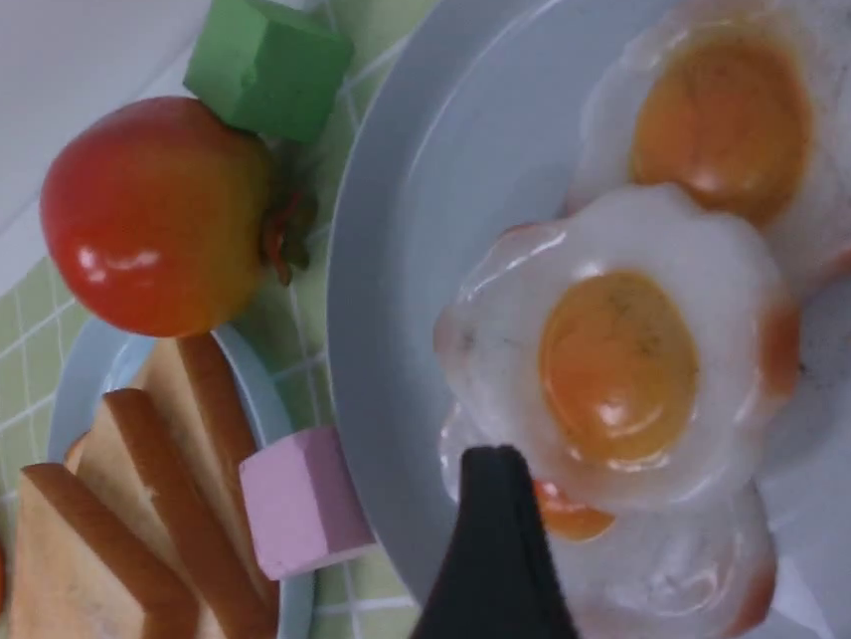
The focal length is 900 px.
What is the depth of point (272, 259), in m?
0.286
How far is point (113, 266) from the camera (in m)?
0.262
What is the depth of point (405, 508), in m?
0.247
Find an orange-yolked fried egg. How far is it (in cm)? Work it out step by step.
Location: (618, 323)
Endpoints: (552, 482), (693, 203)
Span in the image = sqrt((693 - 552)**2 + (482 - 203)**2) = 313 px
Physical span ~ 6.9 cm
Distance = focal length * physical span / span in the image = 900 * 6.9 / 313 = 19.8 cm
